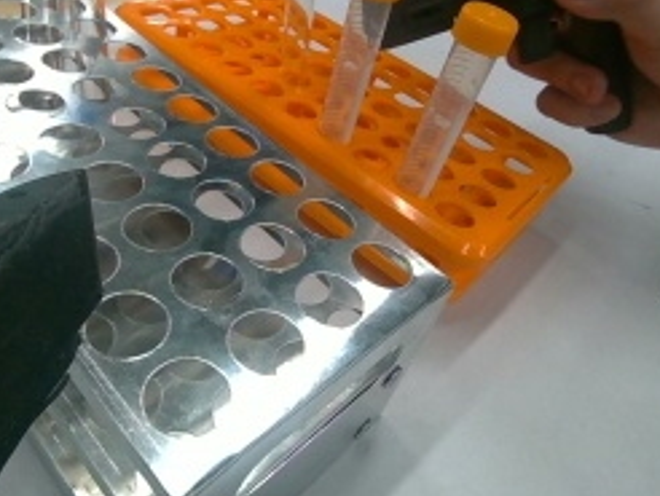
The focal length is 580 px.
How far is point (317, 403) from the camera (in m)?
0.138
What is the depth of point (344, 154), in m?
0.262
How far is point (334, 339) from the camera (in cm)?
14.7
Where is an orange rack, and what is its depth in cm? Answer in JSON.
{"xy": [213, 25], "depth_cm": 34.2}
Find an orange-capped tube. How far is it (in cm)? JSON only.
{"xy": [486, 28], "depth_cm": 19.8}
